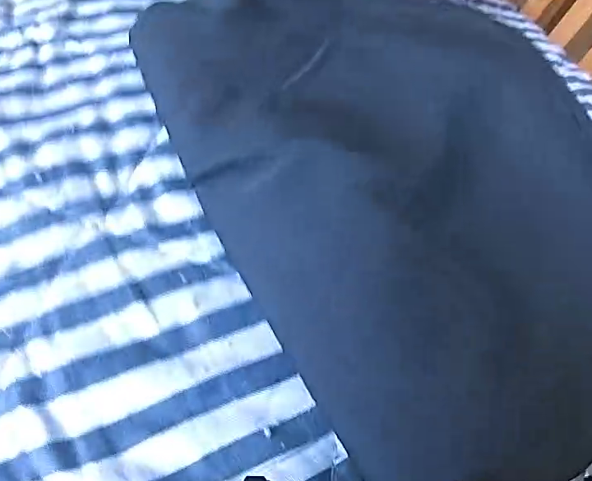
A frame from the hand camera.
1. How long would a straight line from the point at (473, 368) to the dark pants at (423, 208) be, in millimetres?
I get 68 millimeters.
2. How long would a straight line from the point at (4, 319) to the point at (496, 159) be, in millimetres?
I get 217 millimeters.
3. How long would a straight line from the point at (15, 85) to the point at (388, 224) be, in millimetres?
I get 174 millimeters.
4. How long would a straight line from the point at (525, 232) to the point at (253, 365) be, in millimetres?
I get 137 millimeters.
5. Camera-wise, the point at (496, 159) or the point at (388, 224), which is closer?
The point at (388, 224) is nearer.
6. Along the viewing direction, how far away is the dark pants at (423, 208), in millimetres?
200 millimeters, roughly.
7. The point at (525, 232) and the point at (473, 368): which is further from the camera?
The point at (525, 232) is the farther one.
